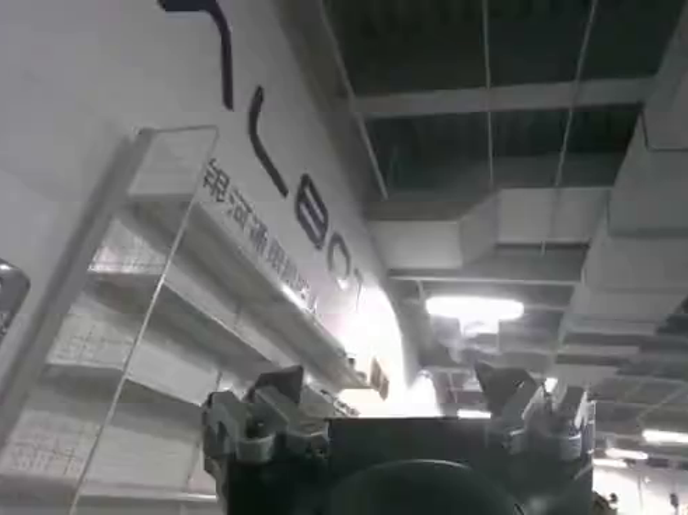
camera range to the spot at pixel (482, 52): 3.87 meters
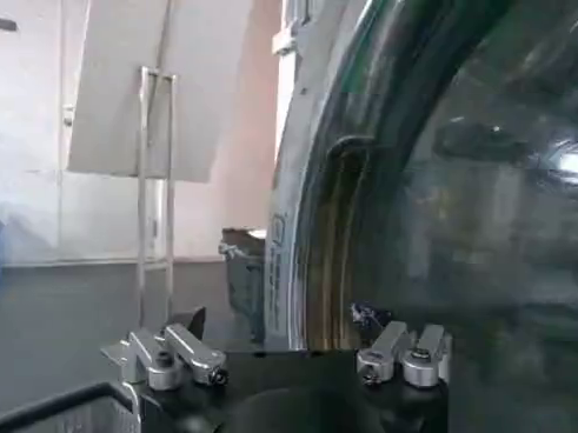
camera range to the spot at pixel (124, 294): 2.18 meters
